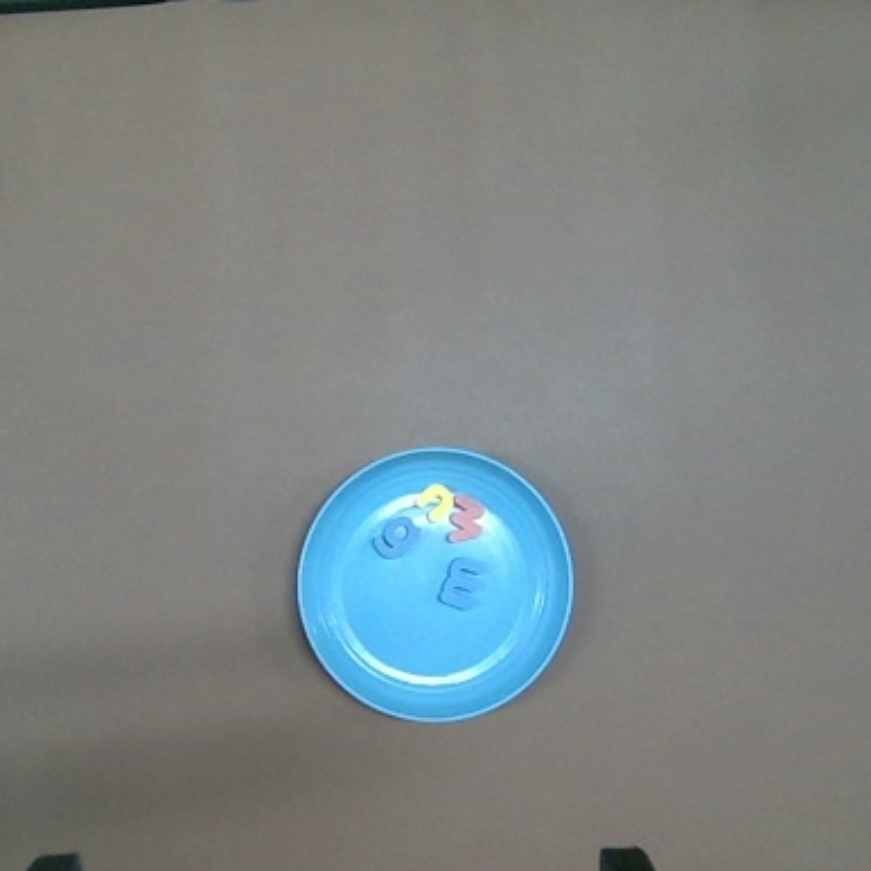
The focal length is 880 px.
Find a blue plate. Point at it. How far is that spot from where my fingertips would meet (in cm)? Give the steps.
Where the fingertips would meet: at (344, 863), depth: about 16.4 cm
Blue plate: at (434, 574), depth: about 64.3 cm
Ahead = object depth - fingertip depth = 64.3 - 16.4 = 47.9 cm
Right of the fingertips: about 3.5 cm
Down from the fingertips: about -3.8 cm
Total distance = sqrt(ahead^2 + right^2 + down^2) = sqrt(47.9^2 + 3.5^2 + (-3.8)^2) = 48.2 cm
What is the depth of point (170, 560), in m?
0.641
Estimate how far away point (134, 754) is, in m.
0.648
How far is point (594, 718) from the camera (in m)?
0.658
